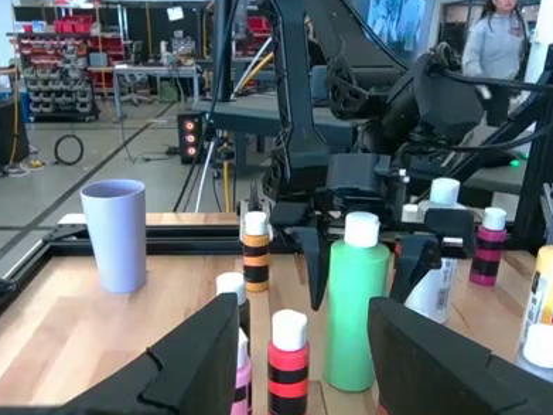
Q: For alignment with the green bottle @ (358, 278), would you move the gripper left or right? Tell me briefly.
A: Right for the green bottle @ (358, 278).
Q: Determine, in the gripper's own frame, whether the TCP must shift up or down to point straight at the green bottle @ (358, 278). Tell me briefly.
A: The gripper should go down.
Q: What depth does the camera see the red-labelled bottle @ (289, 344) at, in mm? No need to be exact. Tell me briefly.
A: Roughly 349 millimetres from the viewpoint.
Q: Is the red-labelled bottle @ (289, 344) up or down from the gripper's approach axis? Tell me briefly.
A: The gripper should go down.
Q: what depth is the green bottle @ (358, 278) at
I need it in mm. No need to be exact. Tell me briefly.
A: Estimated at 383 millimetres.
